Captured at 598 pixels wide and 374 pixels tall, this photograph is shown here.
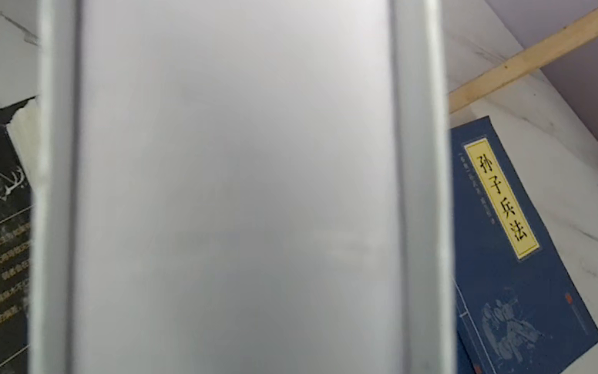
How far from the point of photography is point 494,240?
1.435 ft

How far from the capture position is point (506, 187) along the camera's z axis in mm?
466

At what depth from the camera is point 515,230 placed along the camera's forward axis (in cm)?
45.5

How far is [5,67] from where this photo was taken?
0.284m

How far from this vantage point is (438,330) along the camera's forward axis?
62 millimetres

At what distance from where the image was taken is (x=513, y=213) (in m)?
0.461

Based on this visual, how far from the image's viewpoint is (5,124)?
250mm
